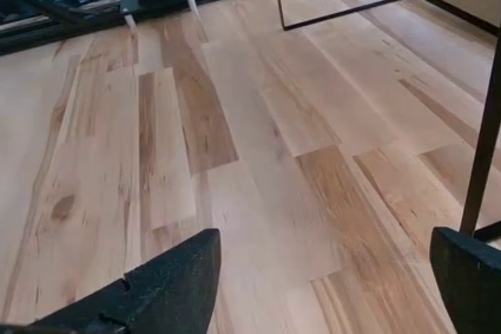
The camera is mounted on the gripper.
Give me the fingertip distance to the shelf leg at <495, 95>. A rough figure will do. 11 cm
